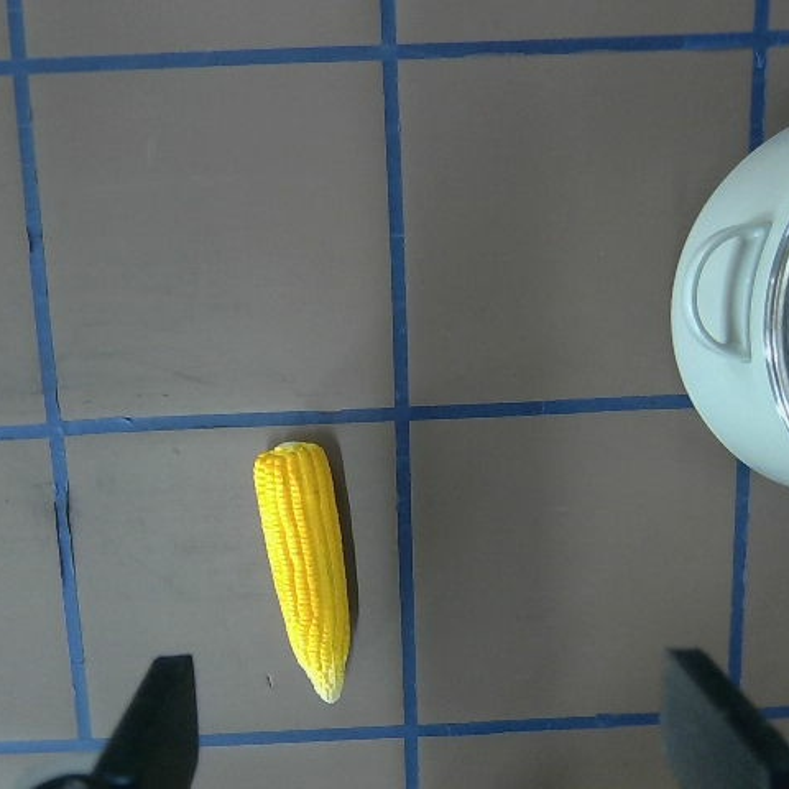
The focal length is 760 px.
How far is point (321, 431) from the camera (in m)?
0.527
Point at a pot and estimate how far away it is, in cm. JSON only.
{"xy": [779, 275], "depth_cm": 38.6}
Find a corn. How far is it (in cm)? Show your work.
Pixel: (295, 480)
Opposite edges: (286, 445), (333, 700)
Size in pixels = √((333 − 286)² + (700 − 445)²) = 259 px
Physical size ≈ 17.9 cm
Distance from the camera = focal length × physical size ÷ size in pixels = 760 × 17.9 ÷ 259 = 52.5 cm
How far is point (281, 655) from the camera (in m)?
0.551
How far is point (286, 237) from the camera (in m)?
0.508
